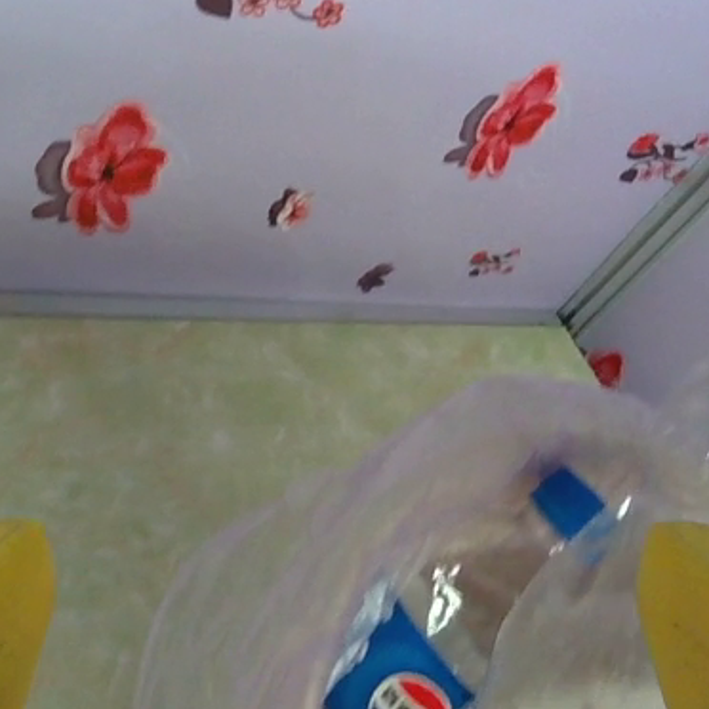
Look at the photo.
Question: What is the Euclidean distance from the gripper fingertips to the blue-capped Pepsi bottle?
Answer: 17.4 cm

